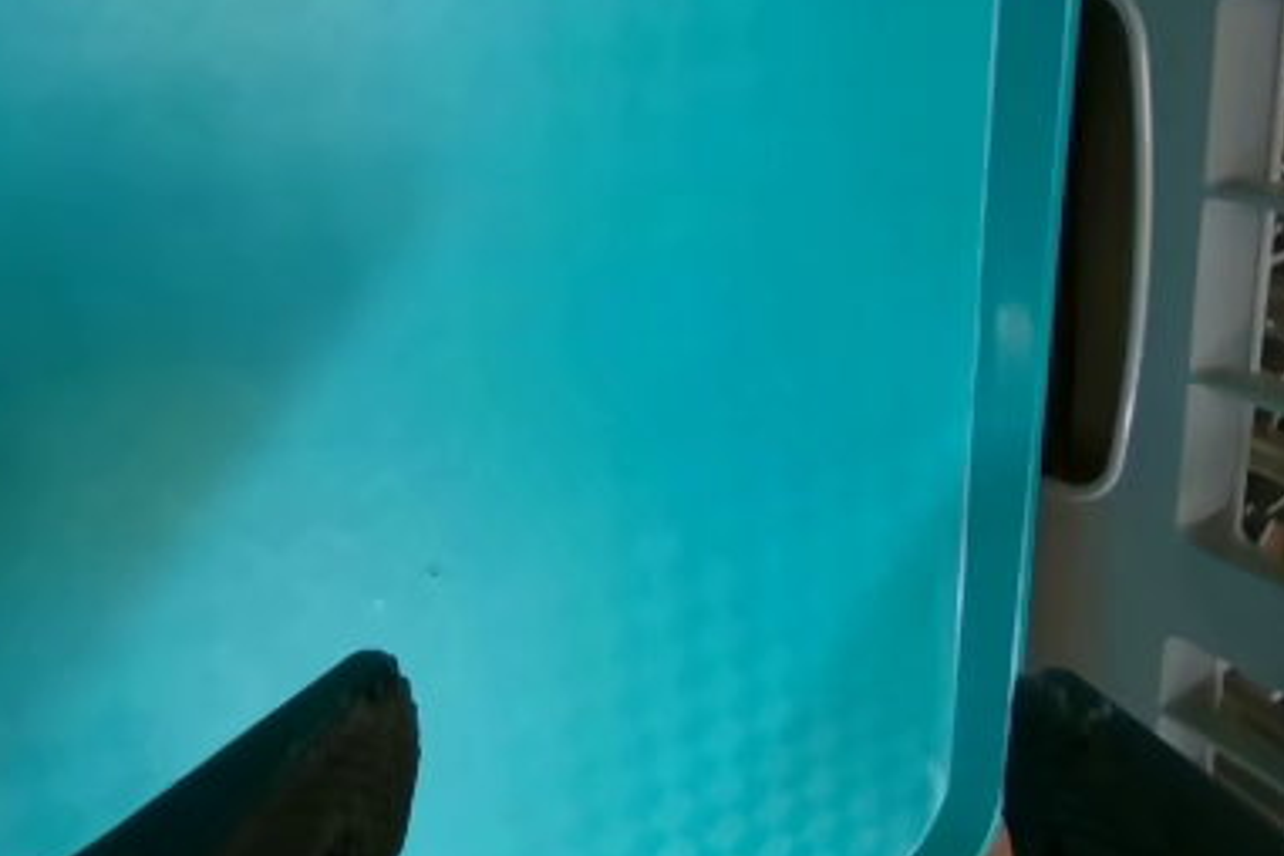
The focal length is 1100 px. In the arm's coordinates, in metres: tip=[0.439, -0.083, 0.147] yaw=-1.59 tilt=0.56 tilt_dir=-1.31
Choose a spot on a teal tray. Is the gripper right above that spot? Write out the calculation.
Teal tray: pixel (348, 146)
Where the gripper would land: (317, 291)
Gap right in the image ≈ 0.008 m
Gap up in the image ≈ 0.028 m
Image right, in the arm's axes = (cos(yaw), sin(yaw)) = (cos(-1.59), sin(-1.59)) = (-0.019, -1.000)
Image up, in the arm's axes = (-sin(yaw), cos(yaw)) = (1.000, -0.019)
Move = gap right * image right + gap up * image up = 0.008 * (-0.019, -1.000) + 0.028 * (1.000, -0.019) = (0.028, -0.009) m
Target = tip + move = (0.439, -0.083) + (0.028, -0.009) = (0.467, -0.092) m
Distance to move = sqrt(0.028^2 + (-0.009)^2) = 0.029 m
Lined up (within 0.02 m)? 0.029 >= 0.02, so no
